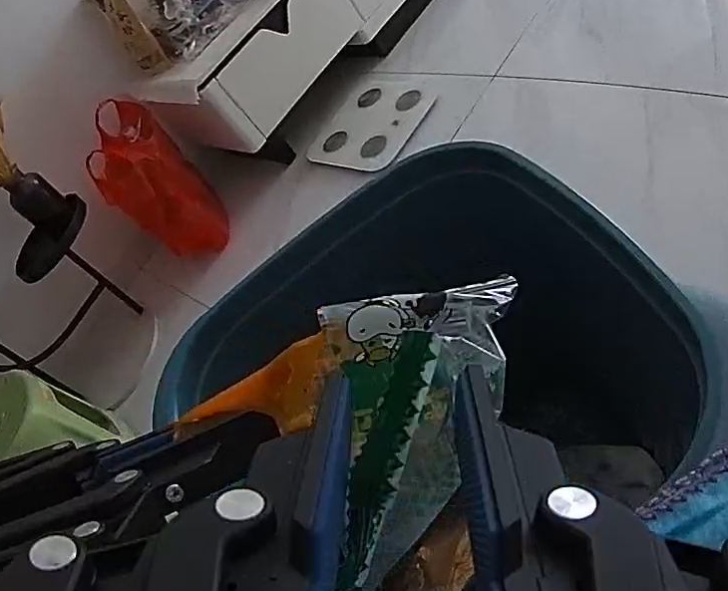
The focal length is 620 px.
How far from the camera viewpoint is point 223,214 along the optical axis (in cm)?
155.2

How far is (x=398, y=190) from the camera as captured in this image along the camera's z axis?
266mm

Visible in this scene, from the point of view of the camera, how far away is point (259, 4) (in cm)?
139.1

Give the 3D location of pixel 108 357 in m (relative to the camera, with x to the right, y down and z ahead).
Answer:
(-0.675, 0.172, 1.521)

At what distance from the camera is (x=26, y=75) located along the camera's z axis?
1.31 meters

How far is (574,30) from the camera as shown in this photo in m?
1.32

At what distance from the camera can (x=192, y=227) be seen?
1.47 meters

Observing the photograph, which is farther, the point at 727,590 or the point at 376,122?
the point at 376,122

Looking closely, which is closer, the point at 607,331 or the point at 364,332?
the point at 364,332

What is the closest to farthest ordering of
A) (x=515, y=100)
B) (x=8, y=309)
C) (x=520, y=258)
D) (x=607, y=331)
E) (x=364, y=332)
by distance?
(x=364, y=332), (x=607, y=331), (x=520, y=258), (x=515, y=100), (x=8, y=309)

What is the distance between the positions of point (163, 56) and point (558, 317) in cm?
146.8

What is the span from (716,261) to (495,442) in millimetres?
915

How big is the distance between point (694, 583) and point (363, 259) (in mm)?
219

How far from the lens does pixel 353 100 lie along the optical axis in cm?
157.5

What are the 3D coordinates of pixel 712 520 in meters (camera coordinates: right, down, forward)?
(0.065, 0.044, 0.097)

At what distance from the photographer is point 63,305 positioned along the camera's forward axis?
1.54 meters

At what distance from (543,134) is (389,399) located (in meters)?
1.16

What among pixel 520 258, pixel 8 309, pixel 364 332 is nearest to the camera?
pixel 364 332

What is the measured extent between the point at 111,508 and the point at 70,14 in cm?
157.6

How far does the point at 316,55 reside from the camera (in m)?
1.49

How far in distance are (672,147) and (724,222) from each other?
204 millimetres

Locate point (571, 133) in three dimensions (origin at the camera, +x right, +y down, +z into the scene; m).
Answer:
(0.412, -0.319, 1.138)

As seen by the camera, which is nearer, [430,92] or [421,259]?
[421,259]
